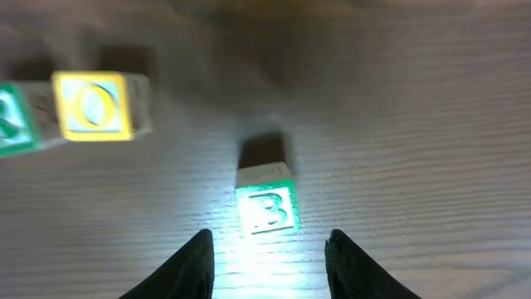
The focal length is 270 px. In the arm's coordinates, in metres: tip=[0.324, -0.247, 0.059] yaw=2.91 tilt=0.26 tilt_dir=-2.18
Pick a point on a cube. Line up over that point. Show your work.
Cube: at (266, 196)
Going straight down, the gripper lands at: (258, 204)
Gap right in the picture ≈ 0.003 m
Gap up in the picture ≈ 0.004 m
Picture right, in the arm's axes = (cos(yaw), sin(yaw)) = (cos(2.91), sin(2.91)) = (-0.973, 0.230)
Picture up, in the arm's axes = (-sin(yaw), cos(yaw)) = (-0.230, -0.973)
Move = gap right × picture right + gap up × picture up = 0.003 × (-0.973, 0.230) + 0.004 × (-0.230, -0.973) = (-0.004, -0.003) m
New position = tip + move = (0.324, -0.247) + (-0.004, -0.003) = (0.320, -0.250) m
Distance to move = √((-0.004)² + (-0.003)²) = 0.005 m
Already lined up (within 0.02 m)? 0.005 < 0.02, so yes
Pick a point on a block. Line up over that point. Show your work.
Block: at (102, 98)
Going straight down, the gripper lands at: (258, 204)
Gap right in the picture ≈ -0.067 m
Gap up in the picture ≈ 0.049 m
Picture right, in the arm's axes = (cos(yaw), sin(yaw)) = (cos(2.91), sin(2.91)) = (-0.973, 0.230)
Picture up, in the arm's axes = (-sin(yaw), cos(yaw)) = (-0.230, -0.973)
Move = gap right × picture right + gap up × picture up = -0.067 × (-0.973, 0.230) + 0.049 × (-0.230, -0.973) = (0.054, -0.063) m
New position = tip + move = (0.324, -0.247) + (0.054, -0.063) = (0.378, -0.310) m
Distance to move = √(0.054² + (-0.063)²) = 0.083 m
Already lined up (within 0.02 m)? 0.083 ≥ 0.02, so no
